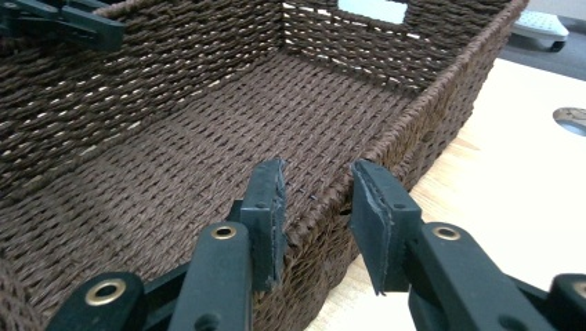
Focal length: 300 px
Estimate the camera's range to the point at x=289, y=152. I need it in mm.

274 mm

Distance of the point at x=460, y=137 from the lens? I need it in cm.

29.4 cm

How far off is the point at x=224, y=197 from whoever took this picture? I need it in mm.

240 mm

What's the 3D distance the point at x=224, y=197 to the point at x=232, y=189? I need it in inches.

0.4 in

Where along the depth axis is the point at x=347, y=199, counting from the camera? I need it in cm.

10.2 cm

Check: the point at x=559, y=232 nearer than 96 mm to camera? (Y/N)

N

